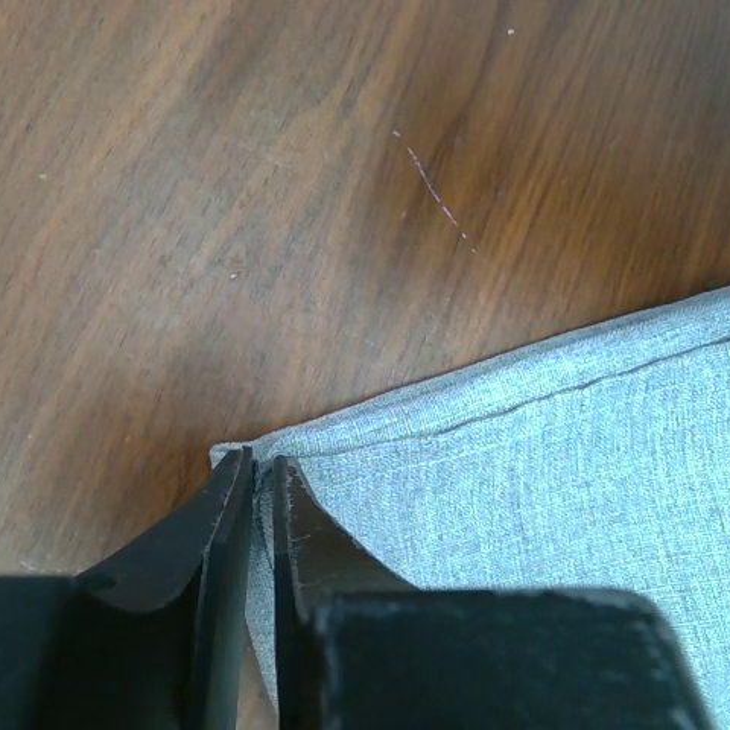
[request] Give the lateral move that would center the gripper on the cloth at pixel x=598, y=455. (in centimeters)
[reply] 9.9 to the right
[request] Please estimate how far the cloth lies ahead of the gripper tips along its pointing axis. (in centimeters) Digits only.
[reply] 1.8
